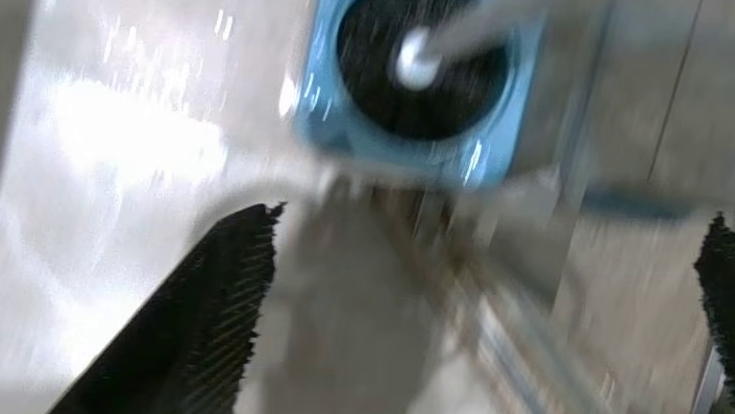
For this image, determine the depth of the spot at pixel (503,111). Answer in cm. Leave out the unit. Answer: 29.4
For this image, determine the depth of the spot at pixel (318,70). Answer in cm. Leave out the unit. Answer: 28.9
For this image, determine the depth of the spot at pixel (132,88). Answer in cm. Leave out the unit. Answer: 44.3
